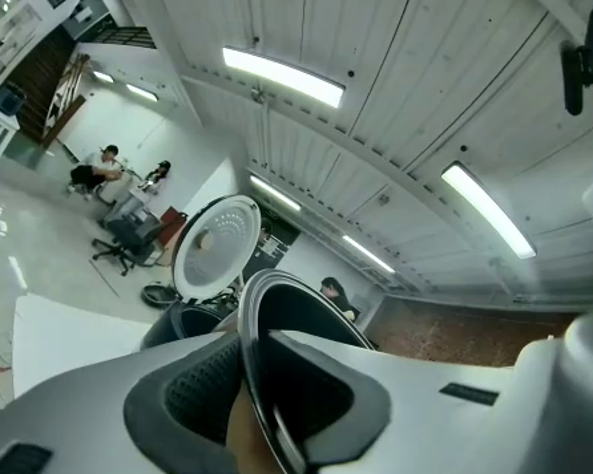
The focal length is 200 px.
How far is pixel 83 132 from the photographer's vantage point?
2734 mm

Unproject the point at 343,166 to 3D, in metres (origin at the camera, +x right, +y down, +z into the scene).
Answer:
(0.682, -0.980, 2.773)

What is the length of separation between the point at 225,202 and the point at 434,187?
251.3 centimetres

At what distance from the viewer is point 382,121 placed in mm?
1812

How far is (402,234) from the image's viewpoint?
3.355m

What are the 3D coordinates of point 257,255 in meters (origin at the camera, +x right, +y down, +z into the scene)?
(-0.959, 0.467, 4.884)

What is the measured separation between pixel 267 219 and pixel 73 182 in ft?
13.480

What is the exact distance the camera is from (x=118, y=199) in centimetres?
268.5

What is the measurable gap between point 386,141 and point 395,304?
172.13 inches

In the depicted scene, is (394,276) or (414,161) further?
(394,276)

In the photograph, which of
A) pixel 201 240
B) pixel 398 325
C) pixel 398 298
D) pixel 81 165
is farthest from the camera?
pixel 398 298

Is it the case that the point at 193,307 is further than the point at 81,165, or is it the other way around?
the point at 81,165

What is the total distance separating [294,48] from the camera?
1484 mm

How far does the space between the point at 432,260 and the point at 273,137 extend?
3.480 m

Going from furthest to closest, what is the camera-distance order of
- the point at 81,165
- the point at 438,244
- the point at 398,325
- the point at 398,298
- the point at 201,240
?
the point at 398,298
the point at 398,325
the point at 438,244
the point at 81,165
the point at 201,240

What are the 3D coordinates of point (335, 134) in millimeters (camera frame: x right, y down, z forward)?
(482, -1167, 2196)

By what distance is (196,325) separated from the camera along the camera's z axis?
39.9 centimetres

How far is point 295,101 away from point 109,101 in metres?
4.828

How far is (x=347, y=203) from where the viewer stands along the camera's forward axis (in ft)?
11.770

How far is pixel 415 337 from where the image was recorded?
368.2 cm

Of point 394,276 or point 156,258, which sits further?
point 394,276

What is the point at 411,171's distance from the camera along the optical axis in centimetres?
216.0

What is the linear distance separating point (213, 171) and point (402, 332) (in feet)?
16.637
